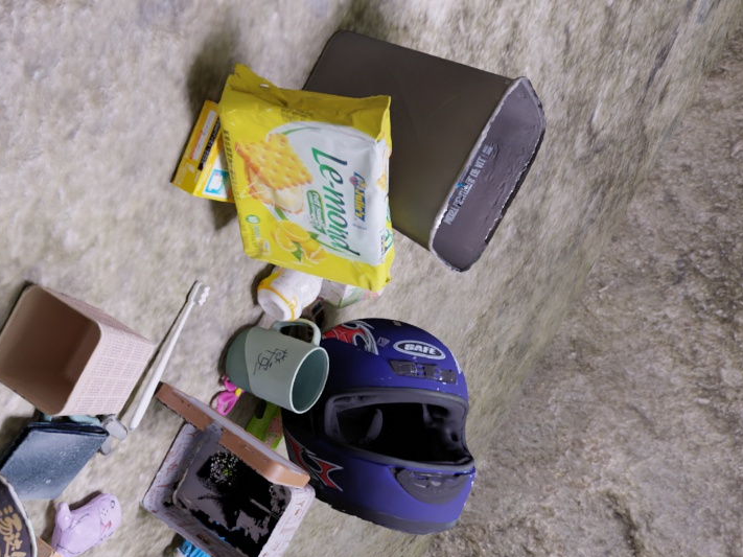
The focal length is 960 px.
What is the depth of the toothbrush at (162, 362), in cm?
104.4
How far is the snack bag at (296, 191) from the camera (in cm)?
91.8
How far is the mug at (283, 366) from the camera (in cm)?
118.1
